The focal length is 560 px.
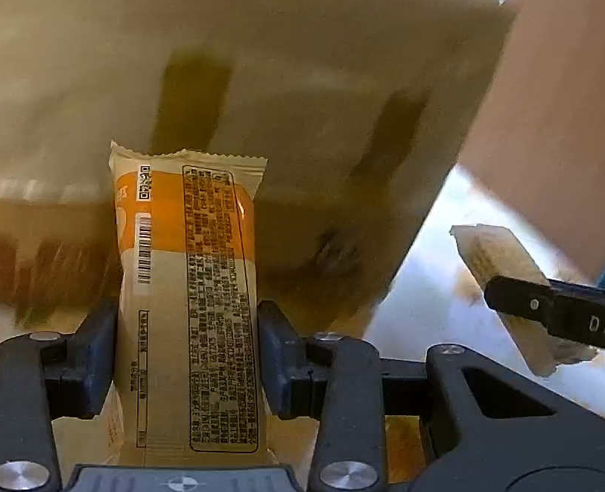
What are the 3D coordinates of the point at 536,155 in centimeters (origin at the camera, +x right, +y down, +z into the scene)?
(29.3, -10.2, 64.2)

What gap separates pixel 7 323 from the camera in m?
0.253

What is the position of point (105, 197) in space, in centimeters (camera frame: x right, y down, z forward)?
(-8.7, -2.1, 23.5)

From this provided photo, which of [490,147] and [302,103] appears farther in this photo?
[490,147]

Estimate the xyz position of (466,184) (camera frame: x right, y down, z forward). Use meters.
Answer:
(0.193, -0.067, 0.630)

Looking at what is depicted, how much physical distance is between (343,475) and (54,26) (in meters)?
0.184

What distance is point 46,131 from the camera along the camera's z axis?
0.670 ft

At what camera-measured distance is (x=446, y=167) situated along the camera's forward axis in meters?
0.324

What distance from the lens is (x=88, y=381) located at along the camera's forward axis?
0.096m

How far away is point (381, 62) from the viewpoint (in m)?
0.253

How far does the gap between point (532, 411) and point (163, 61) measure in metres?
0.183

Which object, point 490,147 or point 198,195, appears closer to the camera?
point 198,195

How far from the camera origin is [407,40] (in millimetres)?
250

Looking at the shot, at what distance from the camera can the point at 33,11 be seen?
17.2 centimetres

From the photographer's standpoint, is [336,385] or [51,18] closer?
[336,385]

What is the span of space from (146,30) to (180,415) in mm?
145

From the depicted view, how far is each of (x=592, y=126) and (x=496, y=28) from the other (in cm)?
37.9

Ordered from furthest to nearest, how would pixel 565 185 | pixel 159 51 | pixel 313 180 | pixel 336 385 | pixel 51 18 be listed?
1. pixel 565 185
2. pixel 313 180
3. pixel 159 51
4. pixel 51 18
5. pixel 336 385

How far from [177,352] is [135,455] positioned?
1.06 inches

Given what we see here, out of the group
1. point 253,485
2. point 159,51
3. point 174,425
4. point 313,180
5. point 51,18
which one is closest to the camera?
point 253,485

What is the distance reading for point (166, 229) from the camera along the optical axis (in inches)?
5.62

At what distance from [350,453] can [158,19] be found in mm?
178

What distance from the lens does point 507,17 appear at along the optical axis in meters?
0.272
